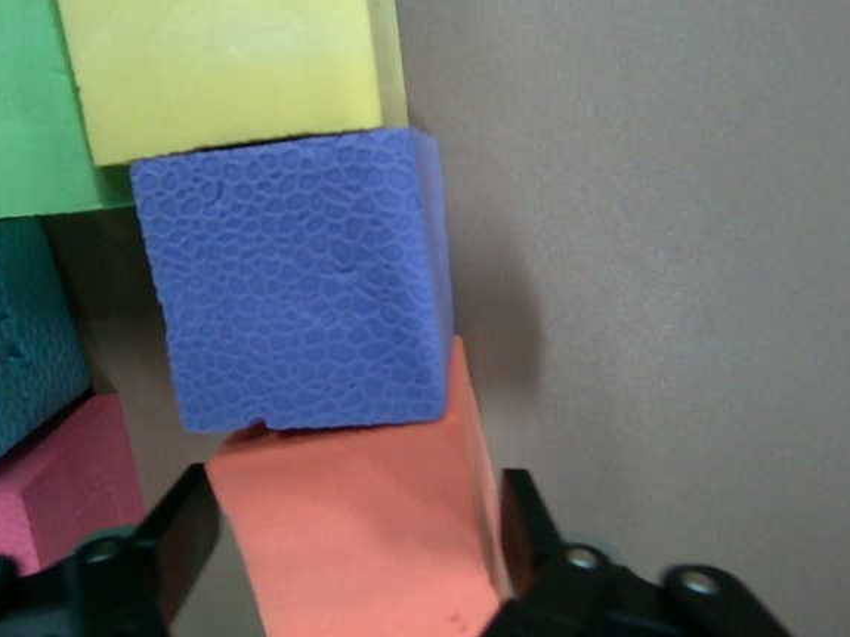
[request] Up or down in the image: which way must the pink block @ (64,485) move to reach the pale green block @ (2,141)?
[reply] up
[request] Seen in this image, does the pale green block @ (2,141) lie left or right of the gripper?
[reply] left
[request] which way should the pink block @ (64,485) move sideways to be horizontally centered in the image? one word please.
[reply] right
